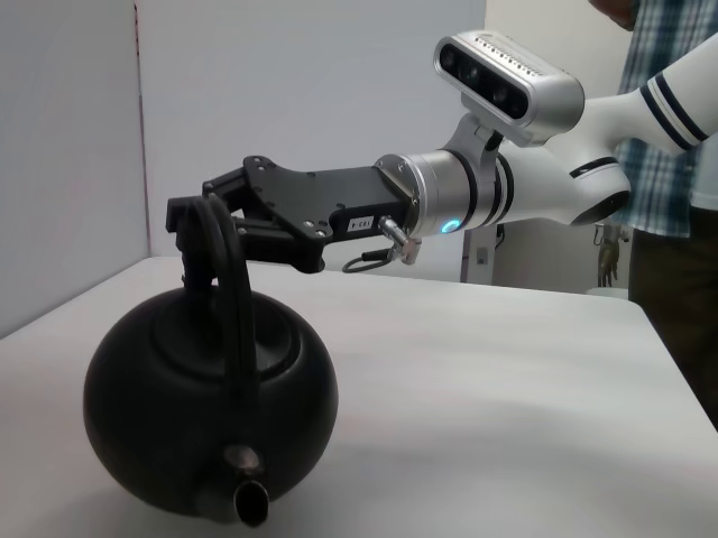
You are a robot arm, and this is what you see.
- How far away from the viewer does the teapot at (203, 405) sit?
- 0.309 m
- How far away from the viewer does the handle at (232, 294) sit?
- 0.301 m
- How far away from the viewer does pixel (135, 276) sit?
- 0.805 m
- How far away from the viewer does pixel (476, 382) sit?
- 0.567 m
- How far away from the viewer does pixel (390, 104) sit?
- 0.786 m
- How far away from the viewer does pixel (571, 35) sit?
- 2.372 m
